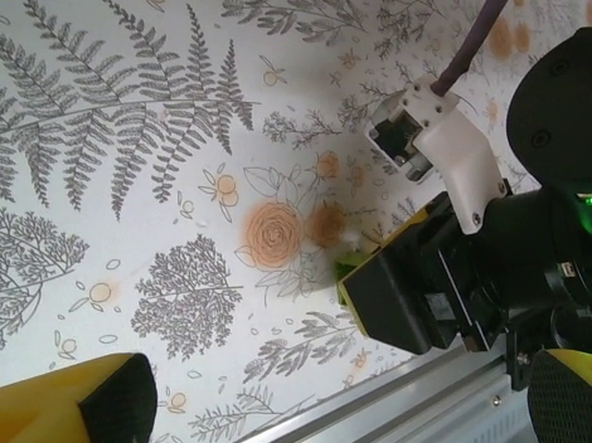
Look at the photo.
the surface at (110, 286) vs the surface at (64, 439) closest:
The surface at (64, 439)
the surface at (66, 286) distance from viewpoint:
9 inches
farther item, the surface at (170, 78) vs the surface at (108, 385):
The surface at (170, 78)
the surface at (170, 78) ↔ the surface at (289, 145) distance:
3 inches
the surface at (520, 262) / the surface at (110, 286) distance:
7 inches
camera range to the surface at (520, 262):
8 inches
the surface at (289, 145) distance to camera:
11 inches
